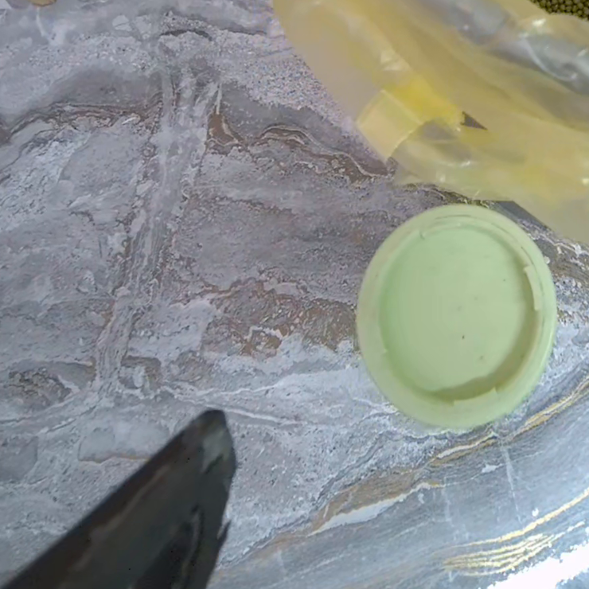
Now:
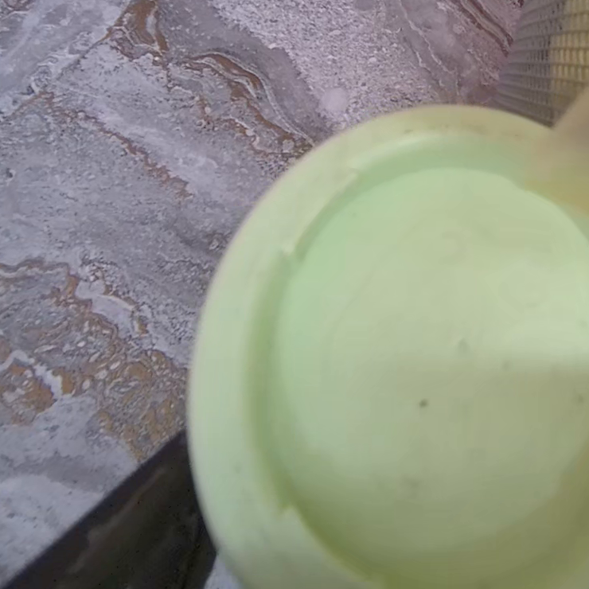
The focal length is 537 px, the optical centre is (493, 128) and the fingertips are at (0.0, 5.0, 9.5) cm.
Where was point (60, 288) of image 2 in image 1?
[256, 289]
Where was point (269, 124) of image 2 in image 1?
[319, 156]
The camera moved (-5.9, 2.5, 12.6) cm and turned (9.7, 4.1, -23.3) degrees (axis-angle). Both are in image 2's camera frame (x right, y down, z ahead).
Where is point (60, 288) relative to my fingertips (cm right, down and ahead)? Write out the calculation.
In image 1: (256, 289)
Lens distortion: small, but non-square pixels can throw off triangulation
Depth ≈ 19.2 cm
Right of the camera ≈ -15.5 cm
Down from the camera ≈ 5.4 cm
Offset = (right, down, depth) - fingertips = (-15.5, 5.4, 19.2) - (0.0, 5.0, 9.5) = (-15.5, 0.4, 9.7) cm
Between the fingers? no
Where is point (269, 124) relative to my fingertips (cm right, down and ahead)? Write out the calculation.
In image 1: (319, 156)
Lens distortion: small, but non-square pixels can throw off triangulation
Depth ≈ 23.4 cm
Right of the camera = (x - centre x) * depth / focal length = (269 - 493) * 23.4 / 537 = -9.8 cm
Down from the camera = (y - centre y) * depth / focal length = (124 - 128) * 23.4 / 537 = -0.2 cm
Offset = (right, down, depth) - fingertips = (-9.8, -0.2, 23.4) - (0.0, 5.0, 9.5) = (-9.8, -5.2, 13.9) cm
Between the fingers? no
